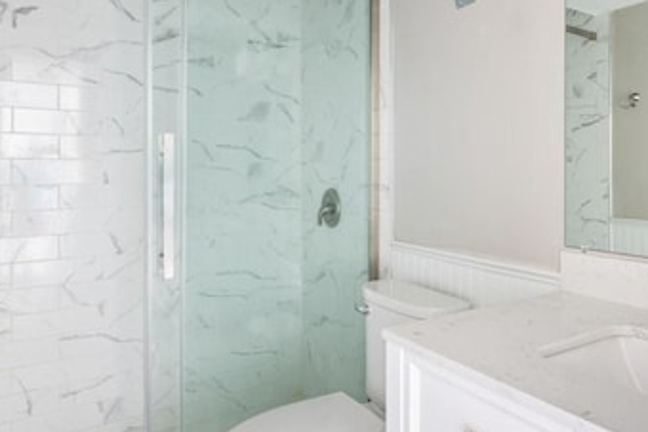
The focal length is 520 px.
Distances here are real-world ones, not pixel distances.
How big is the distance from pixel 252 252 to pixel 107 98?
3.08ft

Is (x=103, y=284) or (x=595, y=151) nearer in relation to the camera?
(x=595, y=151)

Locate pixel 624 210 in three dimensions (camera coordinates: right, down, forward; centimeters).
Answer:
(76, -1, 120)

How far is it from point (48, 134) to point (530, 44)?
1931 millimetres

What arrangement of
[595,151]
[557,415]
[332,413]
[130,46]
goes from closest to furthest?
1. [557,415]
2. [595,151]
3. [332,413]
4. [130,46]

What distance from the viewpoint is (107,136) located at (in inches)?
94.3

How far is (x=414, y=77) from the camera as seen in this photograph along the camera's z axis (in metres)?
1.97

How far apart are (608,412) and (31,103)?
2350mm

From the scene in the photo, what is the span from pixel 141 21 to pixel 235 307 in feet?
4.32

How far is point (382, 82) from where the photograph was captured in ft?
7.02

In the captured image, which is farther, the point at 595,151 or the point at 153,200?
the point at 153,200

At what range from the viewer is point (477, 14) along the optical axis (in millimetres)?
1620

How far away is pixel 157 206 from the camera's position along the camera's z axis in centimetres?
196

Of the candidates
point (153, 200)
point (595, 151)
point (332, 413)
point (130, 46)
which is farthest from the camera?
point (130, 46)

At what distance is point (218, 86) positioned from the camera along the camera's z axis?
6.41ft

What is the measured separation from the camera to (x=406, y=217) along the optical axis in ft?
6.74

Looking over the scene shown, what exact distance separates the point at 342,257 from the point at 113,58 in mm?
1305

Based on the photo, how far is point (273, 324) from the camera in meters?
2.24

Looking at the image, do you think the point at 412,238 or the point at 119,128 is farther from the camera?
the point at 119,128

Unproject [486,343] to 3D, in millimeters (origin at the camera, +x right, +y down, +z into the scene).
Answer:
(304, 234, 928)

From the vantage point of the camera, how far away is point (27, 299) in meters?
2.36

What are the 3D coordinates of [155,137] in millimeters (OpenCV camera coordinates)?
(-562, -277, 1911)

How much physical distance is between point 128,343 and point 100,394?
23cm
